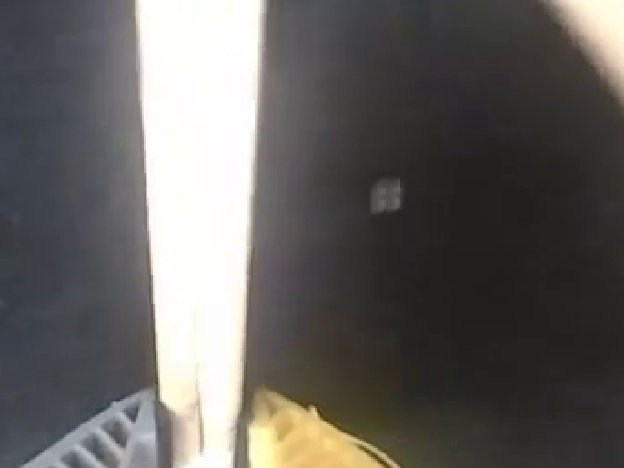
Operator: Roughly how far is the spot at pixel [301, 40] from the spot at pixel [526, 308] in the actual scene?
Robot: 47 mm
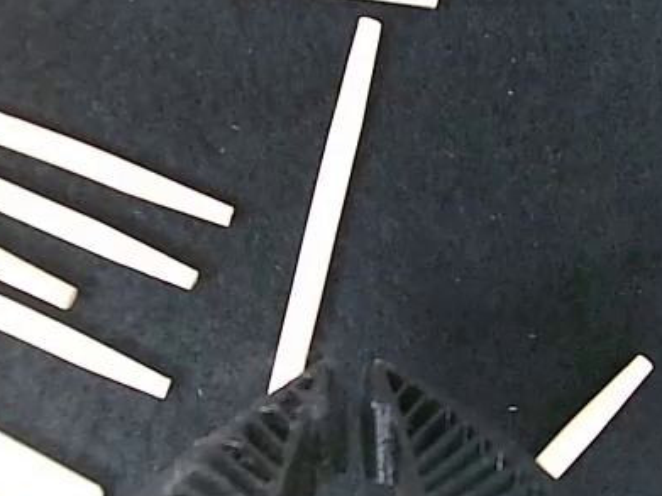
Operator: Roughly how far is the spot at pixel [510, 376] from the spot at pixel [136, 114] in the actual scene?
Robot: 95 mm
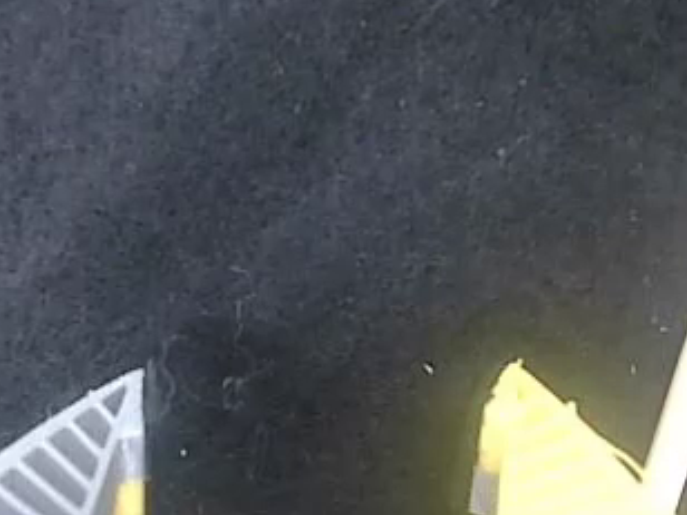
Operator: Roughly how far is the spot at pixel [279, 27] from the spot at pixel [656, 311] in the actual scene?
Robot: 66 mm
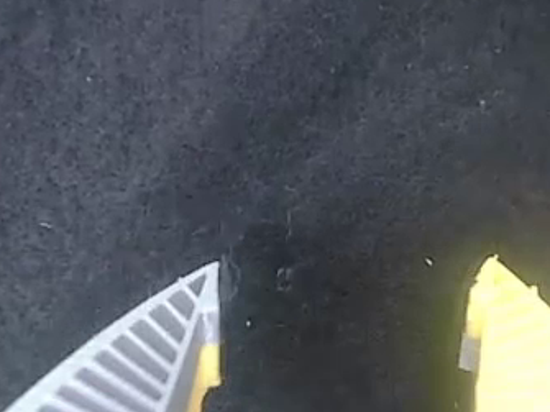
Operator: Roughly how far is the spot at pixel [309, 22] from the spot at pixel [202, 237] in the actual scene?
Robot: 44 mm
